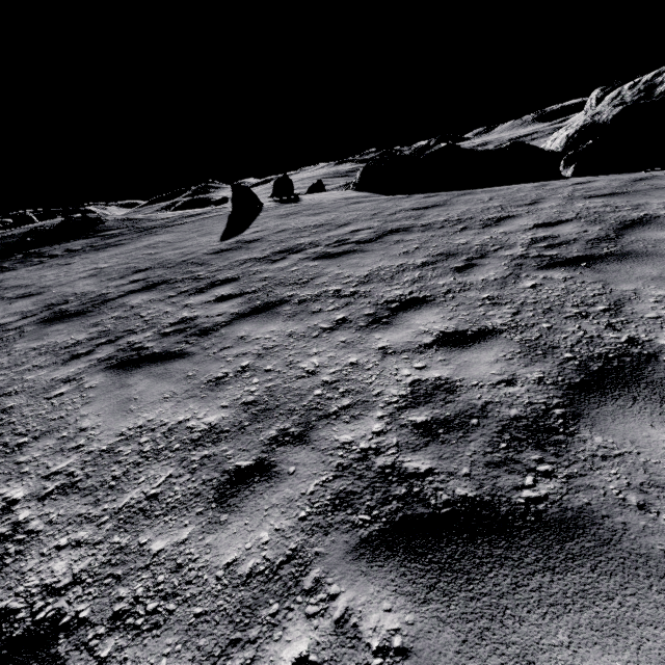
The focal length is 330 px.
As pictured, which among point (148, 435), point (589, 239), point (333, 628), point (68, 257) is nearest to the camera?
point (333, 628)

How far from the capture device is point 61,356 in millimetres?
5016

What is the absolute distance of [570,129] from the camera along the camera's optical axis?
1758 cm

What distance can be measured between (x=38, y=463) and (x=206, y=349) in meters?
1.88

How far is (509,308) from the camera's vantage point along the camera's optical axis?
361 cm

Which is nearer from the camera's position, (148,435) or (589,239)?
(148,435)

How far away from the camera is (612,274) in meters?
3.80

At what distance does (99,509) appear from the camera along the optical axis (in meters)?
2.33

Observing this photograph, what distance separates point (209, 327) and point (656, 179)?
1000cm

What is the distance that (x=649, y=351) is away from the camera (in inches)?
102

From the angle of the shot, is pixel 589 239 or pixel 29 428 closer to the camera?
pixel 29 428

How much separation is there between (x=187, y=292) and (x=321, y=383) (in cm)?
470

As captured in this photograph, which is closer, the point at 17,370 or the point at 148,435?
the point at 148,435

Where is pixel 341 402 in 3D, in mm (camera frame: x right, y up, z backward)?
(74, -590, -2799)

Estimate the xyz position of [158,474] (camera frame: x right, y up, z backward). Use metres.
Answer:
(-1.31, -1.07, -2.51)

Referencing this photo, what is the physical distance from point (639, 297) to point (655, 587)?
115 inches

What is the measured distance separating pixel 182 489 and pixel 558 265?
15.9 feet

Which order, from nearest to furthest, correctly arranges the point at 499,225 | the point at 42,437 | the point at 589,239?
the point at 42,437 < the point at 589,239 < the point at 499,225

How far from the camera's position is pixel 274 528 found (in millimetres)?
1944

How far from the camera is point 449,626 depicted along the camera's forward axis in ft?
4.60

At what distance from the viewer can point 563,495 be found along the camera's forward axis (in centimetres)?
177

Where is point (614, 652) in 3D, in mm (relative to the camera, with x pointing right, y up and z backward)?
(1052, -1192, -1240)

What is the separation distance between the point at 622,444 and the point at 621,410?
31cm
